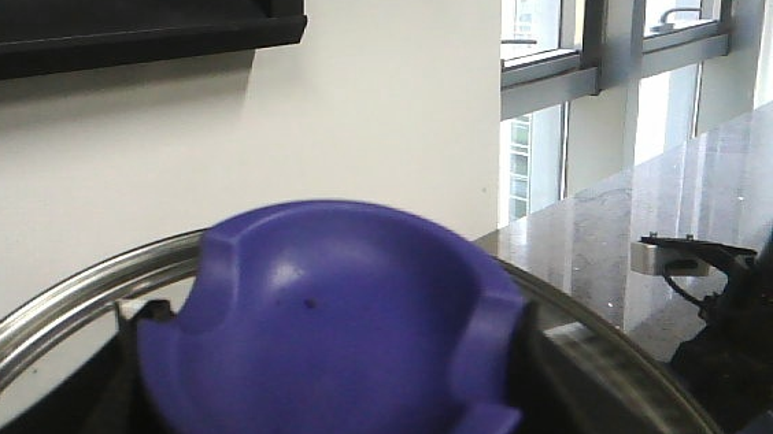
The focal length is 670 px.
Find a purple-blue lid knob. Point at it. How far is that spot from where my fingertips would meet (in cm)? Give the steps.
Where the fingertips would meet: at (332, 352), depth: about 11.6 cm
Purple-blue lid knob: at (329, 362), depth: about 10.3 cm
Ahead = object depth - fingertip depth = 10.3 - 11.6 = -1.3 cm
Right of the fingertips: about 0.0 cm
Down from the fingertips: about -0.2 cm
Straight-line distance = sqrt(ahead^2 + right^2 + down^2) = sqrt((-1.3)^2 + 0.0^2 + (-0.2)^2) = 1.3 cm
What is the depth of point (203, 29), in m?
0.50
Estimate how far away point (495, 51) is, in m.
0.84
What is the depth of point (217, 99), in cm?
59.2
